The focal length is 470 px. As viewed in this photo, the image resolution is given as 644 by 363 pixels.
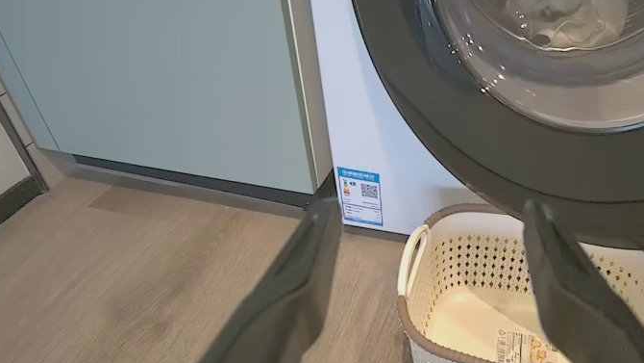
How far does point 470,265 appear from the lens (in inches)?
26.18

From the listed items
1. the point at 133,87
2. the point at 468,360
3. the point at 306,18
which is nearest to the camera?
the point at 468,360

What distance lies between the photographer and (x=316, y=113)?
2.285 ft

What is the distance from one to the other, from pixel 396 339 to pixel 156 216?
0.544m

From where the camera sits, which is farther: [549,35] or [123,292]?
[123,292]

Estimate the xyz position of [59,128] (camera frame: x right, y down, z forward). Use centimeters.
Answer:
(-46.2, -9.7, 96.5)

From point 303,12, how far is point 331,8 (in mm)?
47

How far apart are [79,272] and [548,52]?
827mm

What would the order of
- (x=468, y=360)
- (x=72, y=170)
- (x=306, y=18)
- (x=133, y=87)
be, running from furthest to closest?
1. (x=72, y=170)
2. (x=133, y=87)
3. (x=306, y=18)
4. (x=468, y=360)

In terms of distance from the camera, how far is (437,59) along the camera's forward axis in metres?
0.520

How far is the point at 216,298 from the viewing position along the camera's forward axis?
801 millimetres

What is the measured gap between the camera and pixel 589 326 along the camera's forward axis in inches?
2.54

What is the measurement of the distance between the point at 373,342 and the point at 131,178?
679 millimetres

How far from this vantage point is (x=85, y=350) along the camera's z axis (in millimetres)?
777

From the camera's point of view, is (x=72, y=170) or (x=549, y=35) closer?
(x=549, y=35)

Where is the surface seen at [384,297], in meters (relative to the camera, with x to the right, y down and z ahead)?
(0.096, 0.175, 0.725)

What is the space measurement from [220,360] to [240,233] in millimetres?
846

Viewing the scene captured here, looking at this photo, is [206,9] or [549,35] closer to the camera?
[549,35]

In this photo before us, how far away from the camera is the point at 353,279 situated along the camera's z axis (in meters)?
0.768

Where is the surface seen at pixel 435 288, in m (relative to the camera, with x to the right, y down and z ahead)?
(0.161, 0.154, 0.666)

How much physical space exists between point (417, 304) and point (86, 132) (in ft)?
2.218

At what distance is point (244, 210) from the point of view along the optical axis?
37.51 inches

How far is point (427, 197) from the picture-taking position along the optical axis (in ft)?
2.305
